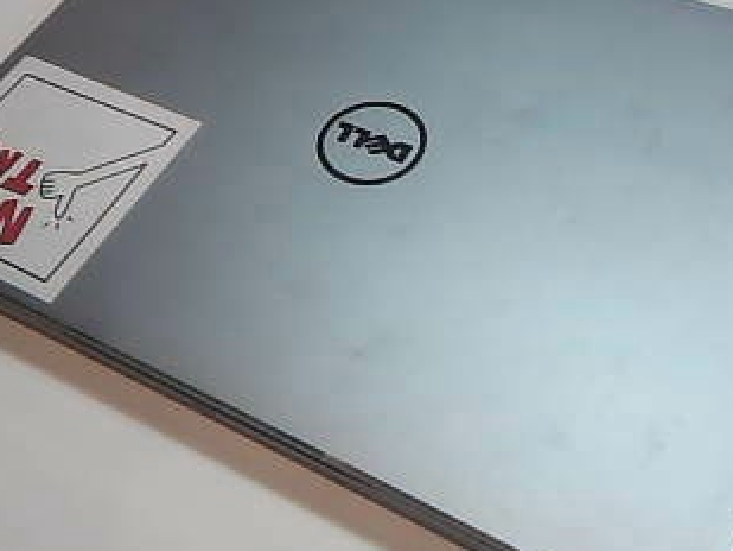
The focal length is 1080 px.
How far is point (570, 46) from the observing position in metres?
0.408

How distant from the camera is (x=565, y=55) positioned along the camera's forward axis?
406 mm

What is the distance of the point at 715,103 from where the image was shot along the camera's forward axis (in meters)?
0.385

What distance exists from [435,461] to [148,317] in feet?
0.360

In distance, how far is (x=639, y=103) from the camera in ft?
1.276

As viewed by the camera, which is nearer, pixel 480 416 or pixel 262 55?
pixel 480 416

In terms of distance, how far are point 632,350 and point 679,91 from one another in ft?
0.362

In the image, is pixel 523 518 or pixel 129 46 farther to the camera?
pixel 129 46

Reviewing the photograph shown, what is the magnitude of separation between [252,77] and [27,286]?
0.118 m

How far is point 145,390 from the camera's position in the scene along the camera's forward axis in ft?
1.200

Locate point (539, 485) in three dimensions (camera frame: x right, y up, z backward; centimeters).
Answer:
(4.9, -6.0, -31.2)

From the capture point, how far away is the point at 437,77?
0.407 meters

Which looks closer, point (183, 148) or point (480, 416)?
point (480, 416)

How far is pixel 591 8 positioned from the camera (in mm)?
418

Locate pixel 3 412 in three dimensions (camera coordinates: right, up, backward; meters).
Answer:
(-0.124, -0.046, -0.368)

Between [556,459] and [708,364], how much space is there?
5.6 cm

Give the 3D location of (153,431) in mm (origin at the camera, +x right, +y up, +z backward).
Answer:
(-70, -51, -356)

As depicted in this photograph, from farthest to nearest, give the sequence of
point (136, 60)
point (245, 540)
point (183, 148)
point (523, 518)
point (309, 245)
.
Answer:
point (136, 60), point (183, 148), point (309, 245), point (245, 540), point (523, 518)

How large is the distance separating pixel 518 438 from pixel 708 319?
0.071m

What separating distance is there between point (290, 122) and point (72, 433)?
0.137 metres

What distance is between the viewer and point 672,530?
301 mm

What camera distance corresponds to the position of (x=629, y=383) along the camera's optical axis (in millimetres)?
327

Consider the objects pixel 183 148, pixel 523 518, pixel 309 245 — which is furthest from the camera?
pixel 183 148
